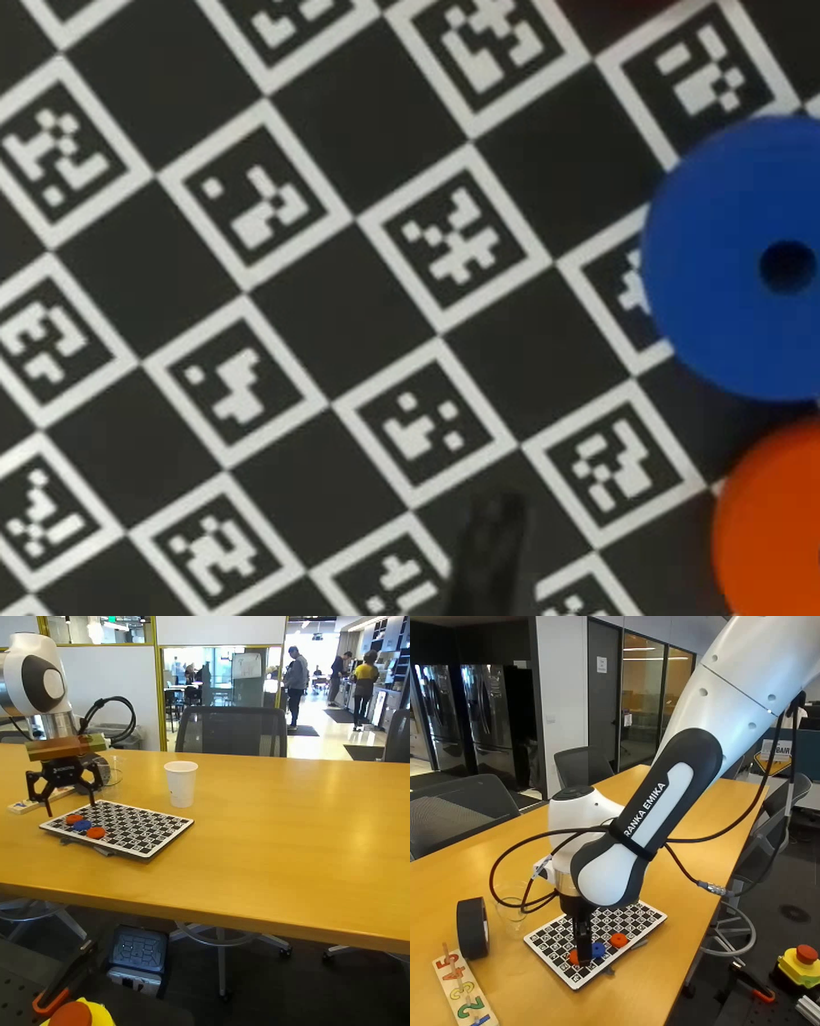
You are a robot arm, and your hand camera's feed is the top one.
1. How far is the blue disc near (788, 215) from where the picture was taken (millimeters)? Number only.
162
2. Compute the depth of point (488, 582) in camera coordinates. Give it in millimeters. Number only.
130
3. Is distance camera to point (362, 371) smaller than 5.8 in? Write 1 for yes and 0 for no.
0
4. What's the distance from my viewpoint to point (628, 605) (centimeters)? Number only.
19.5
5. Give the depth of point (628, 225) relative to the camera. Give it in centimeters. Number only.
17.8
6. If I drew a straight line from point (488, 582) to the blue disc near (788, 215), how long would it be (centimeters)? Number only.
6.4
